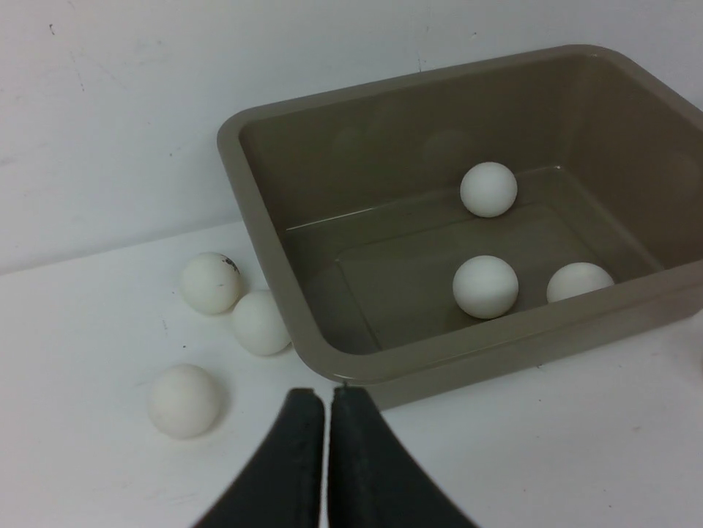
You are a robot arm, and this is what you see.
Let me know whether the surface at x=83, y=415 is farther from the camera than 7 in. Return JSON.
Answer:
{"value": true}
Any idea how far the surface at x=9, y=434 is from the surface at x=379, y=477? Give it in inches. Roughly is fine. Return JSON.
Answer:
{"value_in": 14}
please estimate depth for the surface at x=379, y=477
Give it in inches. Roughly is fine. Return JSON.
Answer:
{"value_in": 3}
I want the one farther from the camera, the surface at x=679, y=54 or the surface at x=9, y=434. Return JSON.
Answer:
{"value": "surface at x=679, y=54"}
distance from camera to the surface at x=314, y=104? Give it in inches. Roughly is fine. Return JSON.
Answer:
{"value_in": 17}
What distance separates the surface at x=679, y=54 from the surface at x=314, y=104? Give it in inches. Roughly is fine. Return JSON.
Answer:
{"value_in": 12}
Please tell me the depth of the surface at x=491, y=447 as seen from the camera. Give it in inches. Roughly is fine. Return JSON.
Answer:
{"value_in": 15}
